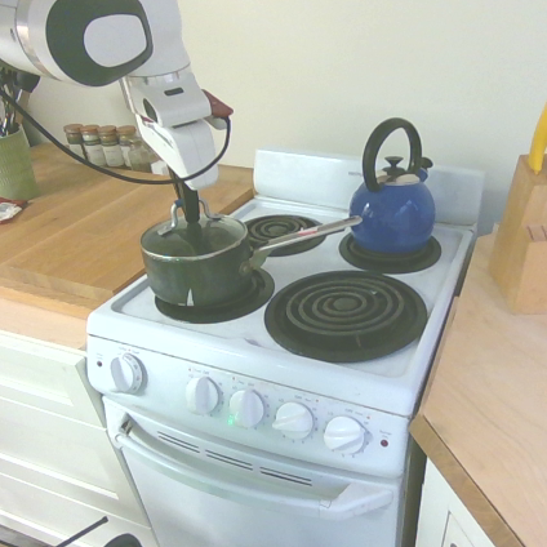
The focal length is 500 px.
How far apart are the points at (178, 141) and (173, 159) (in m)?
0.060
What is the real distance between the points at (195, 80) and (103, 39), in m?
0.124
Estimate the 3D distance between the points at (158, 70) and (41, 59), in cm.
11.8
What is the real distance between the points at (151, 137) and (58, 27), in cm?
22.2
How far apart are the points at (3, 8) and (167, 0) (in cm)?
15.5
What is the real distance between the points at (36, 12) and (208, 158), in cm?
20.6
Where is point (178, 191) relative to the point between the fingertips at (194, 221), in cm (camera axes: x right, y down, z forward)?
-1.0, -3.5, -4.1
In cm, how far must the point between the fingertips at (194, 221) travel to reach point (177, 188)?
5.7
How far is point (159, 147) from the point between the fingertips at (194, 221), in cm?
11.8
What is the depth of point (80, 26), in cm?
46.5
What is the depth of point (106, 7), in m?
0.474
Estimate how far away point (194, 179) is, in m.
0.601
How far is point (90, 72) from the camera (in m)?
0.493
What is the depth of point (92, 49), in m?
0.481
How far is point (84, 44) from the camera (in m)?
0.473
